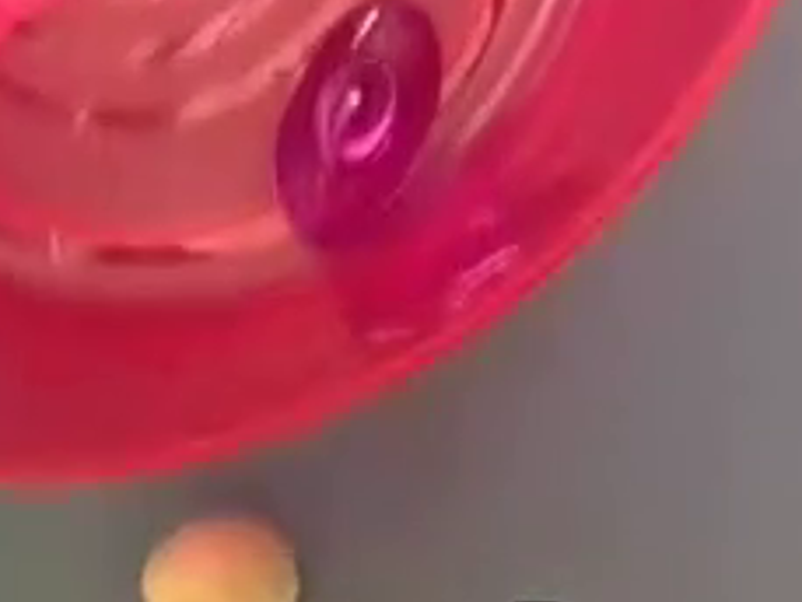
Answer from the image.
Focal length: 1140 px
**If I tell someone standing where the camera is to look right of the tiny pale trinket at x=222, y=568 to find the purple trinket at x=365, y=110, is that correct advice?**
yes

**If I put my fingers on the right side of the purple trinket at x=365, y=110, from the camera's view, are they between the purple trinket at x=365, y=110 and the tiny pale trinket at x=222, y=568?**
no

